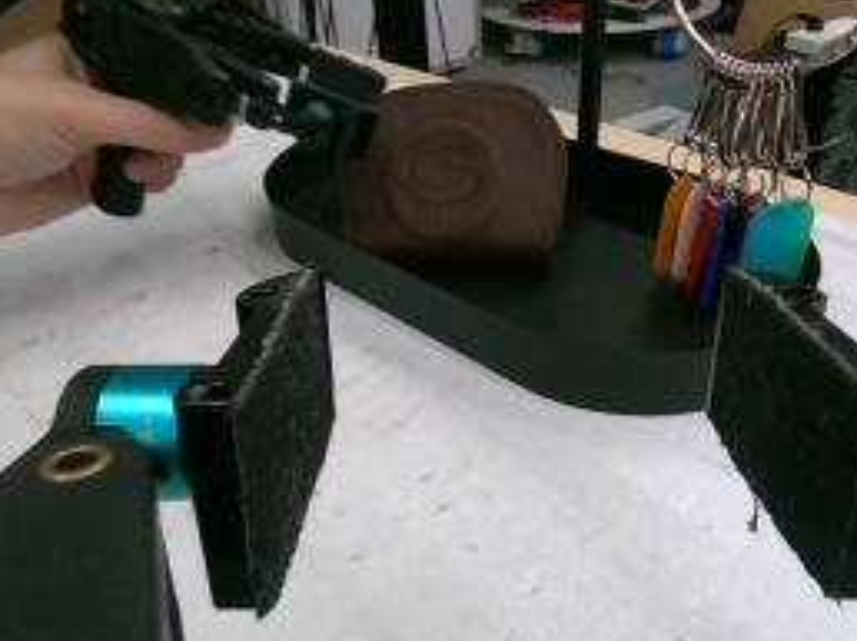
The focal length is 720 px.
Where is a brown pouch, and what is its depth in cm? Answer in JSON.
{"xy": [453, 187], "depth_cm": 34.3}
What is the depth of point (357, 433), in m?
0.272
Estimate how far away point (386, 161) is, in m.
0.343
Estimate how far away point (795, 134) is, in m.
0.272
